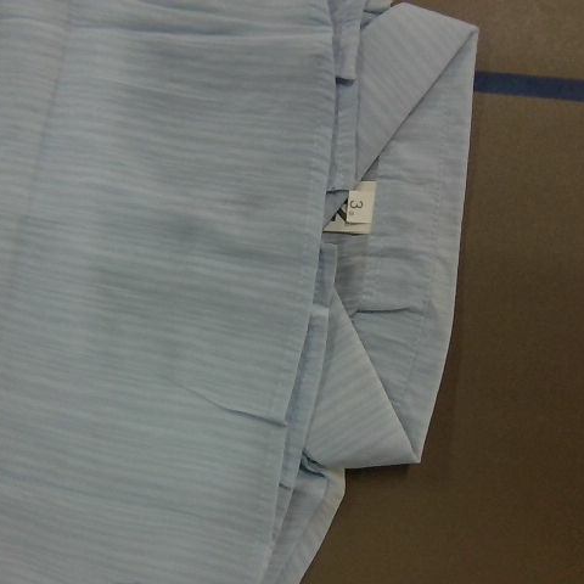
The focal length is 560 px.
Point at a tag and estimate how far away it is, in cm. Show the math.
Pixel: (354, 215)
Endpoints: (347, 232), (351, 190)
Span in pixels = sqrt((351 - 347)**2 + (232 - 190)**2) = 42 px
Real span ~ 2.0 cm
Depth = focal length * real span / span in pixels = 560 * 2.0 / 42 = 26.7 cm
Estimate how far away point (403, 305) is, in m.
0.259
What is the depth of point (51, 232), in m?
0.286
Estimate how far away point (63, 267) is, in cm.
28.4
